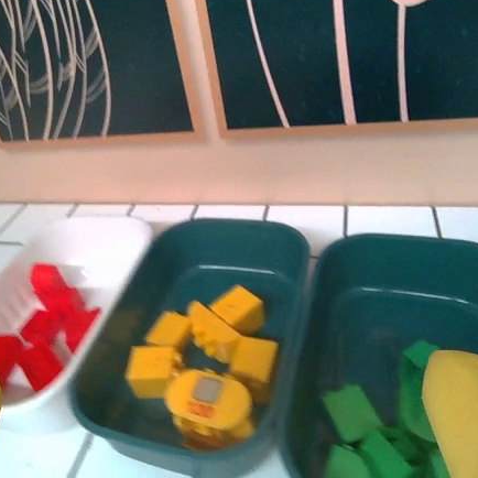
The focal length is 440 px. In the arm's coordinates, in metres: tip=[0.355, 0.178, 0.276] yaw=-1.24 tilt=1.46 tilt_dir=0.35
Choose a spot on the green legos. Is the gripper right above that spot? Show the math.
Green legos: pixel (376, 434)
Where the gripper would land: below the image
Error right in the image ≈ 0.075 m
Error up in the image ≈ 0.107 m
Image right, in the arm's axes = (cos(yaw), sin(yaw)) = (cos(-1.24), sin(-1.24)) = (0.325, -0.946)
Image up, in the arm's axes = (-sin(yaw), cos(yaw)) = (0.946, 0.325)
Move = error right × image right + error up × image up = 0.075 × (0.325, -0.946) + 0.107 × (0.946, 0.325) = (0.126, -0.036) m
Goal = tip + move = (0.355, 0.178) + (0.126, -0.036) = (0.481, 0.142) m
Distance to move = √(0.126² + (-0.036)²) = 0.131 m
Lined up (within 0.02 m)? 0.131 ≥ 0.02, so no
